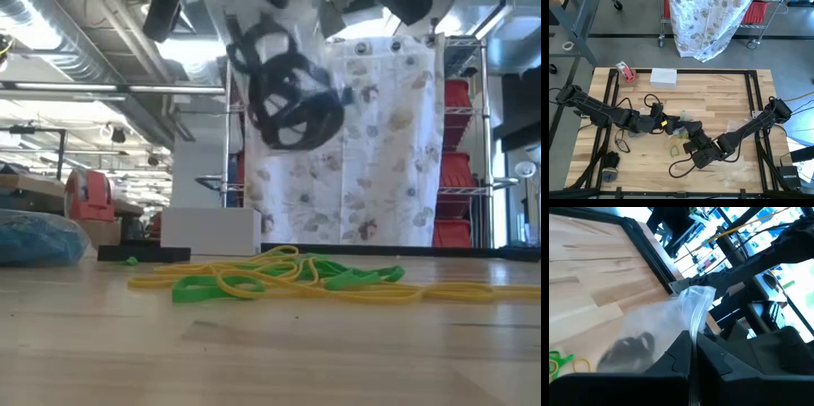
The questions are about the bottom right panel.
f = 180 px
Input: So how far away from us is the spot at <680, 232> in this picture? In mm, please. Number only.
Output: 2283
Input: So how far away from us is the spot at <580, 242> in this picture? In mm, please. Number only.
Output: 445
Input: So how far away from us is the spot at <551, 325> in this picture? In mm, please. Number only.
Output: 293
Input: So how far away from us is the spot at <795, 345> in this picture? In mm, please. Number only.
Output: 145
